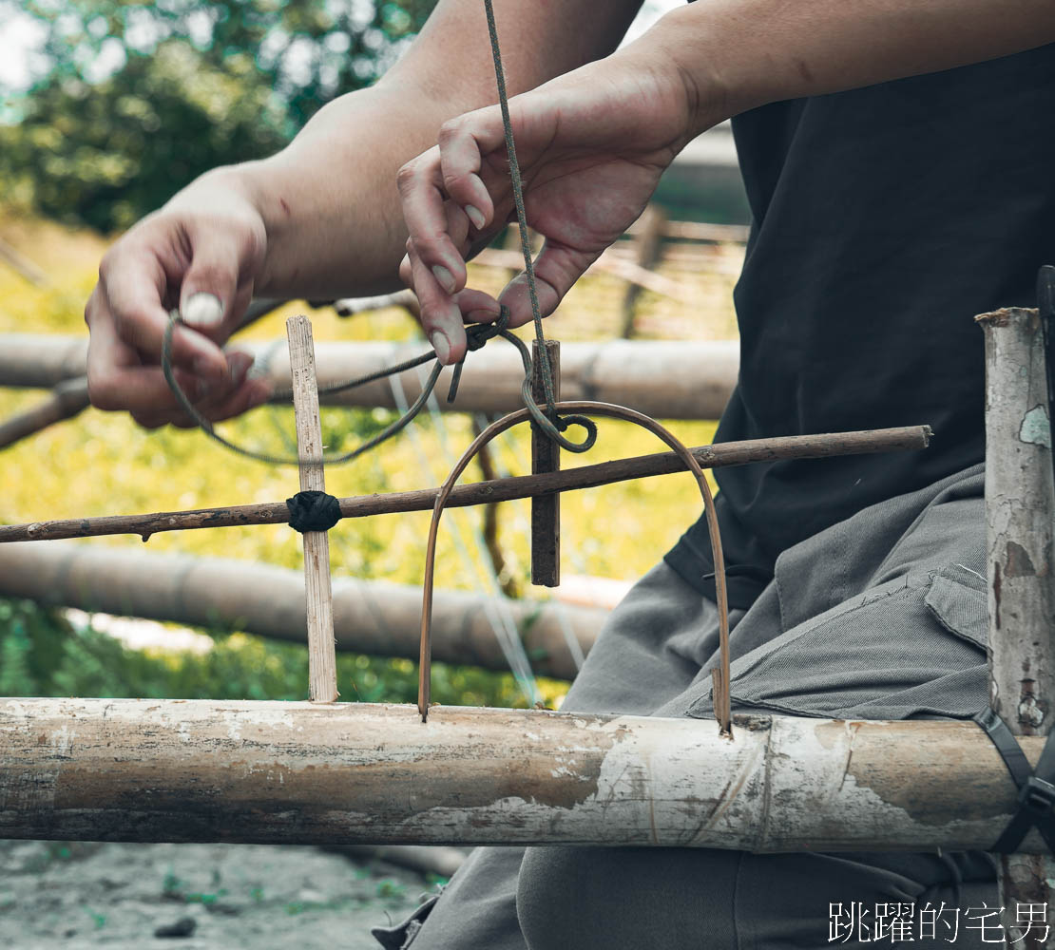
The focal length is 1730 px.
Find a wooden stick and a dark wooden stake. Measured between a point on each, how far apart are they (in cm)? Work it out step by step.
Wooden stick: pixel (312, 538), depth ≈ 86.1 cm
Dark wooden stake: pixel (544, 466), depth ≈ 85.2 cm
Offset in the image plane ≈ 12.1 cm
Depth offset = 86.1 - 85.2 = 0.9 cm
Distance = √(offset in the image plane² + depth offset²) = √(12.1² + 0.9²) = 12.1 cm
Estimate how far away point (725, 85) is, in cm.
82.6
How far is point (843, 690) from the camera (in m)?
0.800
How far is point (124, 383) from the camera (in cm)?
81.9
